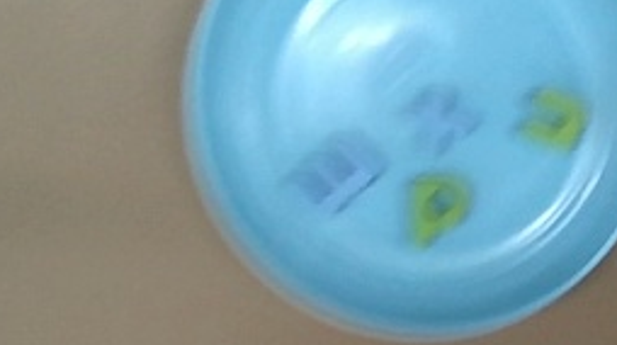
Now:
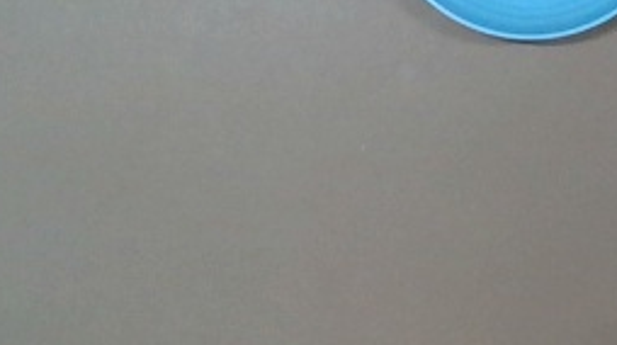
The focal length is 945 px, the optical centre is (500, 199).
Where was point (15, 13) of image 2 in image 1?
out of view
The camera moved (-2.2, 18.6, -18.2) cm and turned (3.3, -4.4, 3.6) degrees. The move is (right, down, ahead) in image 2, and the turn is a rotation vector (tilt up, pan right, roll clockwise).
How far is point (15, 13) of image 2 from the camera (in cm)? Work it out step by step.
In image 1: out of view, so can't triangulate
Depth ≈ 63.1 cm
